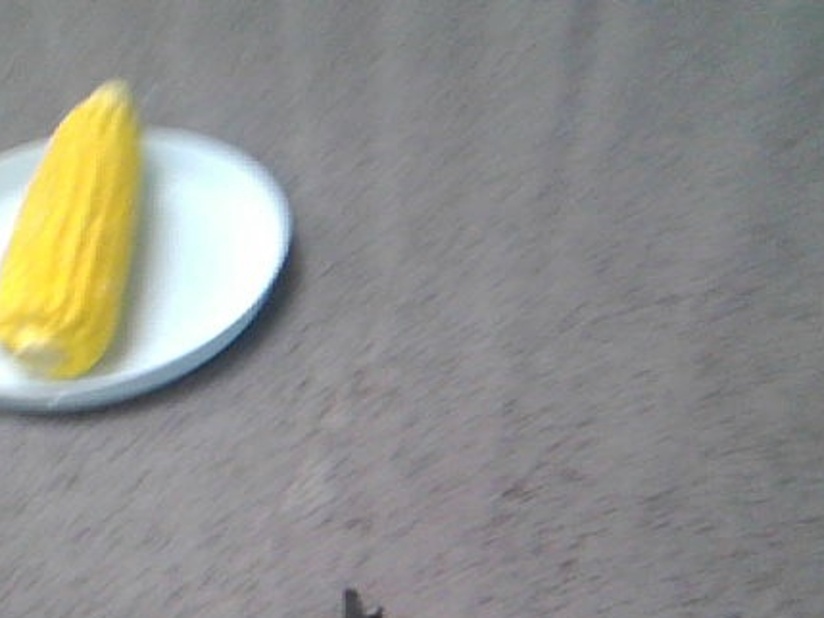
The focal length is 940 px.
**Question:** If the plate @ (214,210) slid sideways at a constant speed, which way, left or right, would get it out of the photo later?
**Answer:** Right.

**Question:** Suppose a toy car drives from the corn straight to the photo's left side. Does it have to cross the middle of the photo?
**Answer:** No.

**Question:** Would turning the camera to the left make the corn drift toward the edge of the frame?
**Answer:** No.

